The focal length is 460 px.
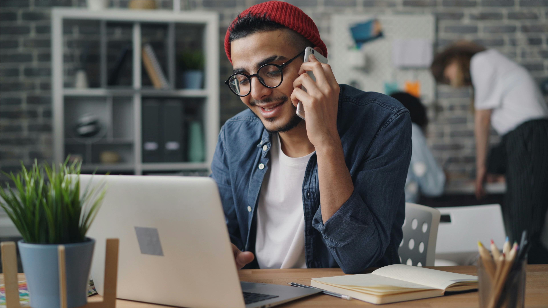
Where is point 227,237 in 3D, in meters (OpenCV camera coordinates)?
(-0.07, 0.13, 0.71)

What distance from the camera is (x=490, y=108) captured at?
3121 millimetres

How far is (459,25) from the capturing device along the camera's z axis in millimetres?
3807

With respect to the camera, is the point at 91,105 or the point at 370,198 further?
the point at 91,105

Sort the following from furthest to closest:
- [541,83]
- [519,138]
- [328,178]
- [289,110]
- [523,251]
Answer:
[541,83]
[519,138]
[289,110]
[328,178]
[523,251]

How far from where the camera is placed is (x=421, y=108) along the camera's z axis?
2703mm

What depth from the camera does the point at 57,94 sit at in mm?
3061

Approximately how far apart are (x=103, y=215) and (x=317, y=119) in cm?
54

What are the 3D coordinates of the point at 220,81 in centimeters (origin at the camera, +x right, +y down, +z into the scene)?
(-41, -56, 357)

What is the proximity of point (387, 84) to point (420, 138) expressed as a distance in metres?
1.22

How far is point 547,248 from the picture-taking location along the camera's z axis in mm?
3191

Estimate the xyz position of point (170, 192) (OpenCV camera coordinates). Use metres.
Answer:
(-0.16, 0.06, 0.73)

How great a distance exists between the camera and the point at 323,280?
0.92 metres

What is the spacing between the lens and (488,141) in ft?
12.3

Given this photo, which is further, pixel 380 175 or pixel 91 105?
pixel 91 105

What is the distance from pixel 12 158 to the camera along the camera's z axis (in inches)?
132

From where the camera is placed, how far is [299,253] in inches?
50.6

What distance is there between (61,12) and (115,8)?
44 centimetres

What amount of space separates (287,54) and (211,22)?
2.11 metres

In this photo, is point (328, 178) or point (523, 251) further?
point (328, 178)

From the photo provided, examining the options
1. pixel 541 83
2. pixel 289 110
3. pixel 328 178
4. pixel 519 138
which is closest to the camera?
pixel 328 178

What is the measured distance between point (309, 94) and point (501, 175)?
2.92 m

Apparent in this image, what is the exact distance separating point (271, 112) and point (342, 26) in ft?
8.71
